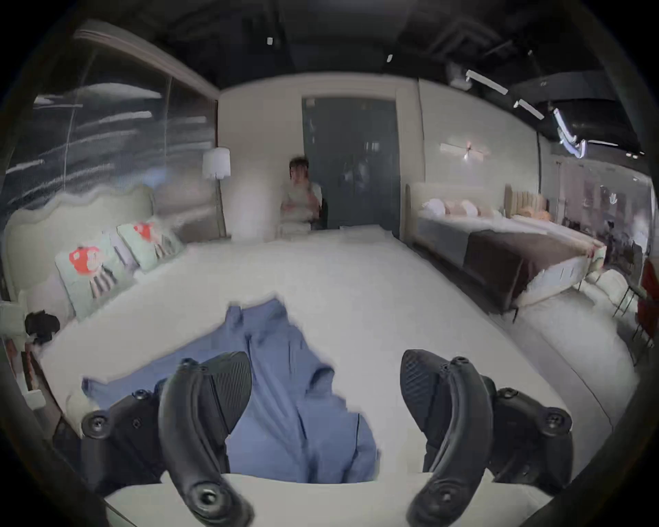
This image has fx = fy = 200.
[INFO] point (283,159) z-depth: 2.6 m
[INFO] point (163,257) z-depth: 1.0 m
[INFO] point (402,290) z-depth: 0.6 m
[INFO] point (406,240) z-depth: 3.0 m
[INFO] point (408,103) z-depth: 2.2 m
